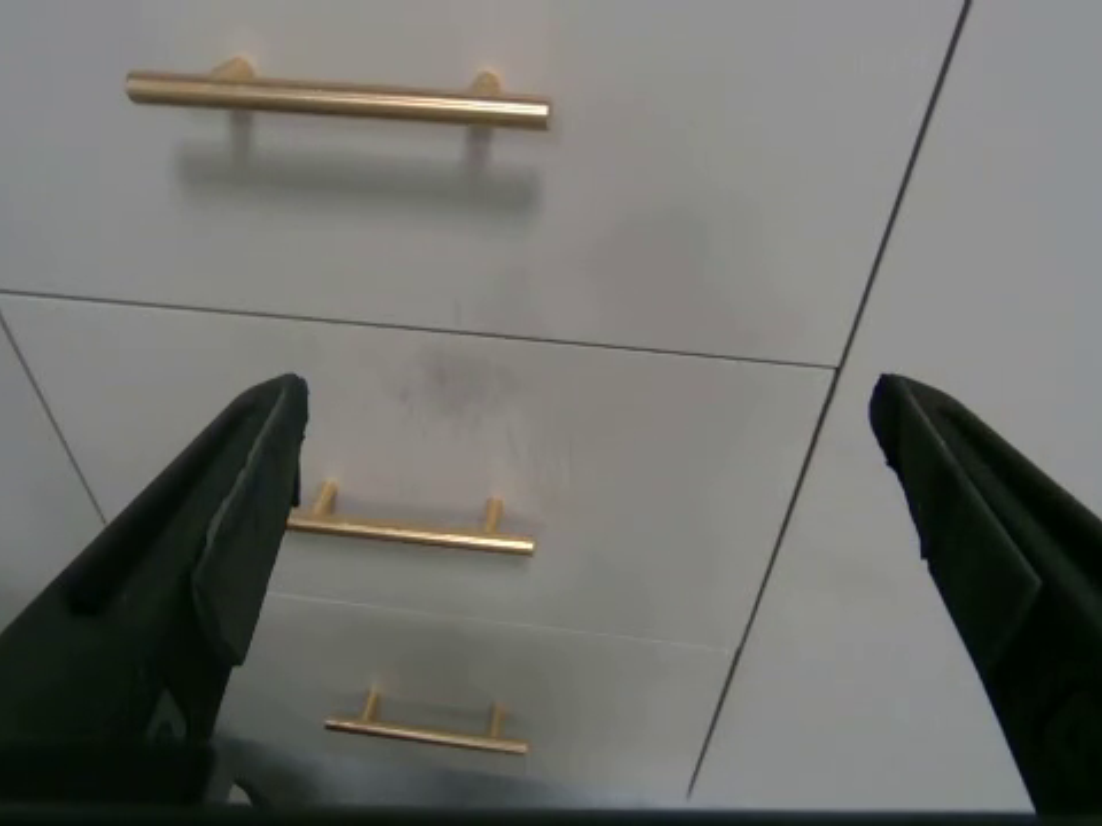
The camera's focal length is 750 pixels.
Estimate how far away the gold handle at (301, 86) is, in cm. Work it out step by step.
Real size ≈ 13.9 cm
Endpoints: (130, 75), (549, 103)
Size in the image = sqrt((549 - 130)^2 + (103 - 75)^2) = 420 px
Depth = focal length * real size / size in the image = 750 * 13.9 / 420 = 24.8 cm
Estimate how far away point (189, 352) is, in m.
0.358
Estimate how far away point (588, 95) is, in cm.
26.2
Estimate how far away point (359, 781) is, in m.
0.707
